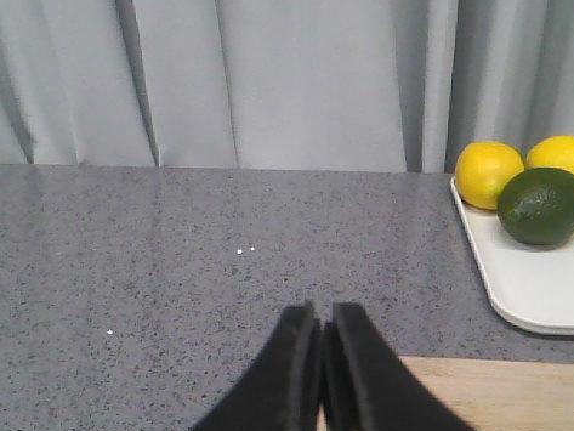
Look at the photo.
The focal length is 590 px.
Estimate how far from the lens the point at x=280, y=264 is. [millimetres] Roughly is fine. 490 millimeters
Estimate how far from the lens the point at x=100, y=317 is. [millimetres] Roughly is fine. 428 millimeters
Estimate how far from the lens the point at x=16, y=80 is. [millimetres] Roughly is fine. 630 millimeters
Estimate how far from the lens the point at x=17, y=166 is. [millimetres] Roughly is fine. 670 millimeters
Estimate how far from the lens the point at x=101, y=29 is. [millimetres] Roughly is fine. 596 millimeters
Estimate how far from the lens the point at x=165, y=214 is. [millimetres] Roughly is fine. 569 millimeters
Depth to the point at x=299, y=290, please. [millimetres] Roughly is fine. 454 millimeters
